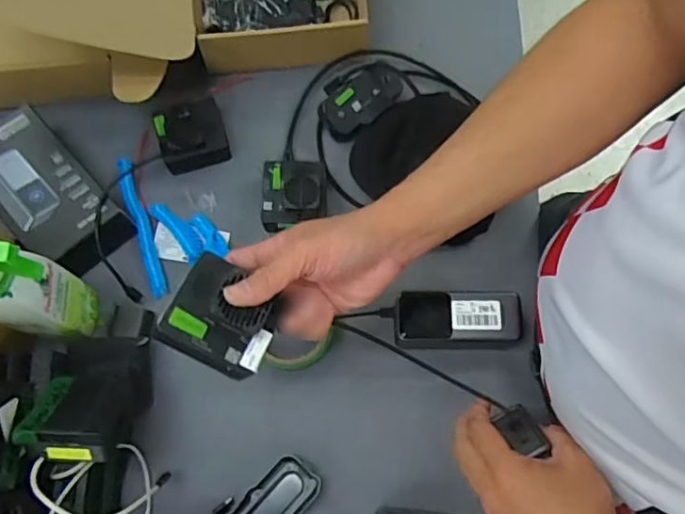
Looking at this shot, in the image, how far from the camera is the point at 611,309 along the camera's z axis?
0.318 metres

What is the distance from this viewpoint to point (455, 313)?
0.581 m

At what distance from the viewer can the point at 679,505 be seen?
33.0 cm

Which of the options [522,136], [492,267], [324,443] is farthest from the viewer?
[492,267]

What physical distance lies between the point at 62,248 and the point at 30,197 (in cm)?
7.1

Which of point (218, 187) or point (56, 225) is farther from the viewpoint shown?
point (218, 187)

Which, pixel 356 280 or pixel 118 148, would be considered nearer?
pixel 356 280

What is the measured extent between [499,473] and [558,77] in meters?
0.289

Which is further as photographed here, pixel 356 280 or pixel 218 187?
pixel 218 187

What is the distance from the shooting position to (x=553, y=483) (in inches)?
16.23

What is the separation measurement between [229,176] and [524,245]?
35.8cm

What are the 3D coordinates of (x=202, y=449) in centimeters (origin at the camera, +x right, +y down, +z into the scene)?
(-14.4, 19.8, 58.5)

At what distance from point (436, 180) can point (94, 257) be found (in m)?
0.403

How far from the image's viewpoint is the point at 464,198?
0.424 meters

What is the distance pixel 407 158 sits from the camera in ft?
2.107

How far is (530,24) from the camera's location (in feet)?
5.629

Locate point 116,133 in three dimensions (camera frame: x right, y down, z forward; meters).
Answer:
(-0.279, -0.153, 0.714)

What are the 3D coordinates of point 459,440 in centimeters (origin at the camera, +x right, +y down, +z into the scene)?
(10.0, 15.6, 47.8)

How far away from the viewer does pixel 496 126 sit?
0.407 metres

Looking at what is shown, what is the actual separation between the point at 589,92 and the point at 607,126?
0.031 meters

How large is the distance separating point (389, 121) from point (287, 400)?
33.1 cm

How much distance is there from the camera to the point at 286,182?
0.646 m

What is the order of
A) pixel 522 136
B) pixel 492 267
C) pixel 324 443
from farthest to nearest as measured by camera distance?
pixel 492 267
pixel 324 443
pixel 522 136
